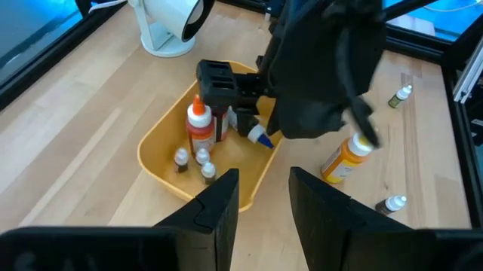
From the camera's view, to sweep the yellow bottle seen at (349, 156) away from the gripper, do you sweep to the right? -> yes
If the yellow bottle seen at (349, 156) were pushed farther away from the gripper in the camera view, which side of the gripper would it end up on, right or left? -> right
